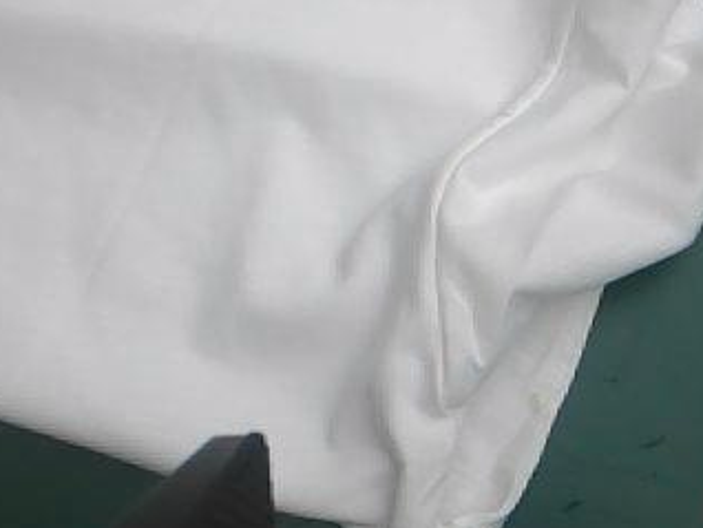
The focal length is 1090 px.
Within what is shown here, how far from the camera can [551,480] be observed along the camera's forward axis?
346mm

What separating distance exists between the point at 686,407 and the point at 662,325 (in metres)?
0.03

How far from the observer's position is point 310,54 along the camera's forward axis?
0.38 meters

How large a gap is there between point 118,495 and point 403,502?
0.09m

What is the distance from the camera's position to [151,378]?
0.36 meters

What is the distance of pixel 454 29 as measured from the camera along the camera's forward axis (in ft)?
1.23

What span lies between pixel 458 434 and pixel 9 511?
0.14 m

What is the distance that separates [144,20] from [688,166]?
19.4cm

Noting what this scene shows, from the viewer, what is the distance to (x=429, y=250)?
33.3cm

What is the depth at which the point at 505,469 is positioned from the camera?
344 mm

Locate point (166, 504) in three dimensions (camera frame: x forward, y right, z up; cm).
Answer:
(10.4, -1.7, -2.2)

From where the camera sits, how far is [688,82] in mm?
345

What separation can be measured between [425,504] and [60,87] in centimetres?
19.1

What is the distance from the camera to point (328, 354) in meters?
0.36

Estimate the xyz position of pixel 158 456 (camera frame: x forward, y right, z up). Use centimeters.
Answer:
(35.7, -6.0, -6.0)

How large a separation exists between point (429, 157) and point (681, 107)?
0.08 m

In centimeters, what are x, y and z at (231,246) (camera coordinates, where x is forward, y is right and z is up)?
(37.1, -4.0, 0.6)

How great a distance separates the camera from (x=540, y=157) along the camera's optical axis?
34.6cm
